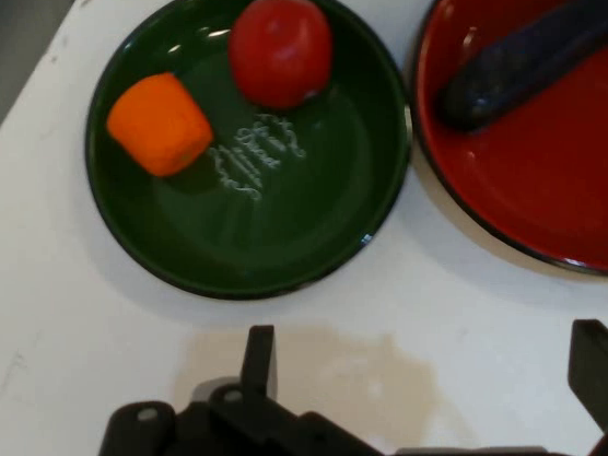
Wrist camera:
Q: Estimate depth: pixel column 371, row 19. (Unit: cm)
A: 48.0 cm or so.
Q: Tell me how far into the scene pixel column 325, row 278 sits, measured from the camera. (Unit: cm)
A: Somewhere near 44.9 cm.
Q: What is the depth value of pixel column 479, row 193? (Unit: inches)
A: 17.2 in from the camera.
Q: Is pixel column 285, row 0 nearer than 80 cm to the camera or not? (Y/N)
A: Y.
